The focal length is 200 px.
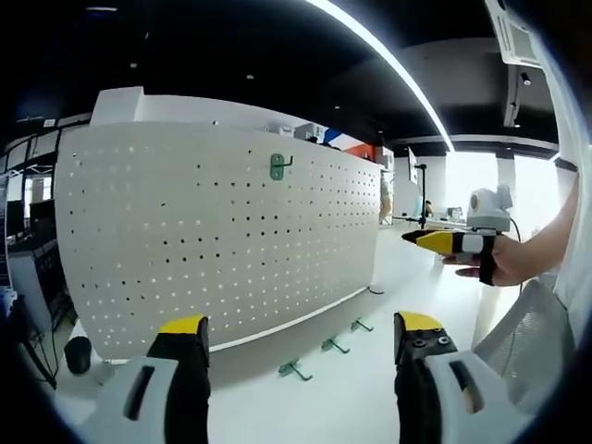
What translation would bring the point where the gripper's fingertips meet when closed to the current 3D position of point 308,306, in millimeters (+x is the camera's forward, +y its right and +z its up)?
(282, 23, -128)

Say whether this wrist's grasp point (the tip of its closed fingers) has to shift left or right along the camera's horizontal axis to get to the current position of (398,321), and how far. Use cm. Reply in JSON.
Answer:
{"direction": "right", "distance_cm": 6.3}

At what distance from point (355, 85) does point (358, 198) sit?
9.591 feet

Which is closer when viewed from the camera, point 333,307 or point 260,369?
point 260,369

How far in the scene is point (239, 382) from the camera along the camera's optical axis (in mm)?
214

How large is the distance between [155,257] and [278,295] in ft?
0.748

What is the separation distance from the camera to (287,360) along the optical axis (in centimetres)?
27.5

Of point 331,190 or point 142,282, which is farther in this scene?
point 331,190

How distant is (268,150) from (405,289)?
553mm

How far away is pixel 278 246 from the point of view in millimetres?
338

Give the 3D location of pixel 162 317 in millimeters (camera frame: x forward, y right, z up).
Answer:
(219, -208, -140)

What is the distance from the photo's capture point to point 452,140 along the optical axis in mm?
3451

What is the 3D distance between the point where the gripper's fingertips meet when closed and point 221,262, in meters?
0.191

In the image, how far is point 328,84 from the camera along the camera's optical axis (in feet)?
7.799

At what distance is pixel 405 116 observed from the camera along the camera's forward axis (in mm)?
3132

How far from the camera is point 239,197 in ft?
0.925

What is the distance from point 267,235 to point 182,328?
24.9 cm

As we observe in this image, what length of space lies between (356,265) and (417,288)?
251 mm

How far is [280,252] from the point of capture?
342 millimetres

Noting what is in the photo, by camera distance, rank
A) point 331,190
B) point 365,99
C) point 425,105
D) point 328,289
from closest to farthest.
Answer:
point 331,190, point 328,289, point 425,105, point 365,99

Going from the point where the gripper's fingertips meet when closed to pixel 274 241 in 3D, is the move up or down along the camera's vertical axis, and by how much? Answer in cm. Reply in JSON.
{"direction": "up", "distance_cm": 2.3}

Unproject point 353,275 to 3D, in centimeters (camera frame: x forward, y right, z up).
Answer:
(50.0, 14.7, -13.2)

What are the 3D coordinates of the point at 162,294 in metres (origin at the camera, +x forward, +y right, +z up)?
(0.220, -0.198, -0.100)

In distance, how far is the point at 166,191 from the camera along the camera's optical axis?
214mm

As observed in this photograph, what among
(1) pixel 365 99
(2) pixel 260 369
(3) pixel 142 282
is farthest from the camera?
(1) pixel 365 99

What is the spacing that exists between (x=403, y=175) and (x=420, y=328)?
571.2cm

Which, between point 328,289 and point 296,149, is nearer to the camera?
point 296,149
